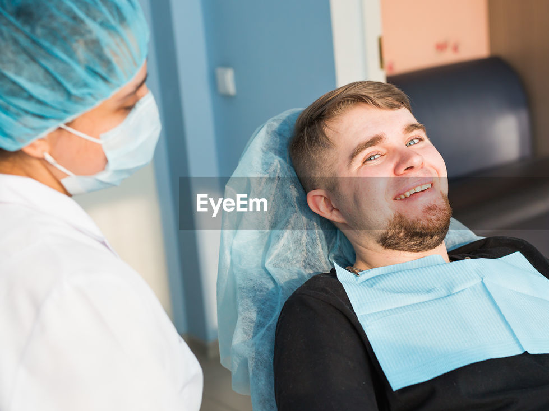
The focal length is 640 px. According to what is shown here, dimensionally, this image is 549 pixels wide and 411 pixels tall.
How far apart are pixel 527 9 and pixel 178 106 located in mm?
2245

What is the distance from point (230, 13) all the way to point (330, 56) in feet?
1.91

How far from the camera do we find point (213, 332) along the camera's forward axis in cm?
290

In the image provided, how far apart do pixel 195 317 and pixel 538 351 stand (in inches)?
78.1

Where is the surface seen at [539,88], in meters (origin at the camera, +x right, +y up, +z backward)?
(1.54, 0.68, -3.67)

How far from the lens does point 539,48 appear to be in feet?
11.9

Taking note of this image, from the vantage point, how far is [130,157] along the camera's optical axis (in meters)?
0.98

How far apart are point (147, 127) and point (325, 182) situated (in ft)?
1.65

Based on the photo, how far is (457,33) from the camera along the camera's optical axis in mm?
3714

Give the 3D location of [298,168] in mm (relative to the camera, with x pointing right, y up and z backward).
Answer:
(55, 84, -1439)

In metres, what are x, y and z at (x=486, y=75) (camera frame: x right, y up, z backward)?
(1.15, 0.70, -3.43)

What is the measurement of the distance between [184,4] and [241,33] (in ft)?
0.93

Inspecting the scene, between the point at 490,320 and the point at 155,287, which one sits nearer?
the point at 490,320

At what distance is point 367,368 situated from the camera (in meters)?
1.11

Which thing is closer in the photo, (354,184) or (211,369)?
(354,184)

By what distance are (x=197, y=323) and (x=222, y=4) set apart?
55.5 inches

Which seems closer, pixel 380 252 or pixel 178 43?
pixel 380 252

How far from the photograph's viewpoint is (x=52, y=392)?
750 millimetres

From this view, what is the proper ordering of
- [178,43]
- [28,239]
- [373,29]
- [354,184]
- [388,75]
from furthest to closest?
[388,75] → [178,43] → [373,29] → [354,184] → [28,239]

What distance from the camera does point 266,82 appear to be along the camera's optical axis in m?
2.52

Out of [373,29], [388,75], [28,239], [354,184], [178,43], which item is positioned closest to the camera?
[28,239]

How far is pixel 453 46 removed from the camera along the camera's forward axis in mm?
3691

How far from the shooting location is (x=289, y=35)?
2370 mm
